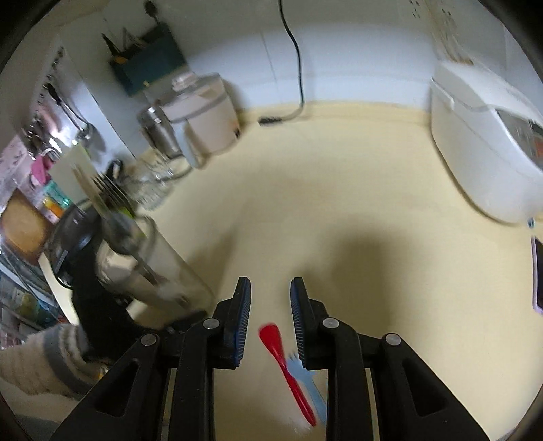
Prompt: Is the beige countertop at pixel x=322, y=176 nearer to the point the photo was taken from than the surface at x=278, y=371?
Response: no

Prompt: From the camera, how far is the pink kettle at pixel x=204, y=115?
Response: 40.8 cm

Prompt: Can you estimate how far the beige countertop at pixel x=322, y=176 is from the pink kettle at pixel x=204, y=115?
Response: 29.6 cm

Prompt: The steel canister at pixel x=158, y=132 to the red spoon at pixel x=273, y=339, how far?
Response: 59.1 cm

